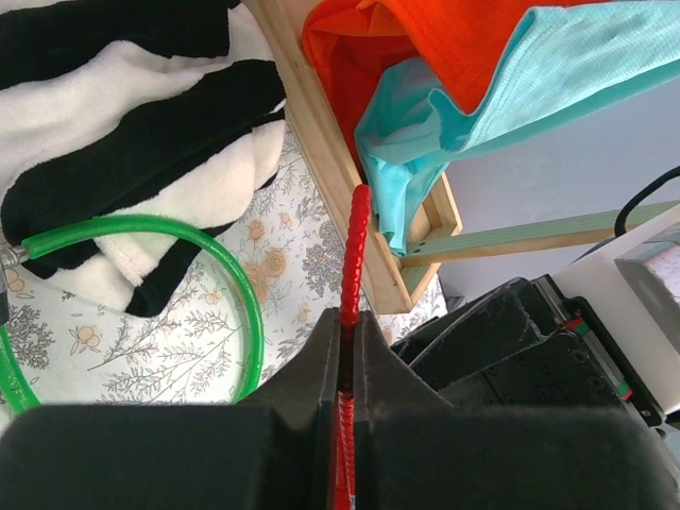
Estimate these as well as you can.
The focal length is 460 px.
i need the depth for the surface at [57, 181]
27.3 centimetres
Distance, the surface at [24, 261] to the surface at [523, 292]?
29.0 centimetres
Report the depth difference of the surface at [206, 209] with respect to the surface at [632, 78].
9.7 centimetres
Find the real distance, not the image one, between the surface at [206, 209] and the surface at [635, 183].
59.6 centimetres
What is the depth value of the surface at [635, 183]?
63.3 centimetres
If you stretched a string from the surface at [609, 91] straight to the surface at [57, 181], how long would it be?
33.9 centimetres
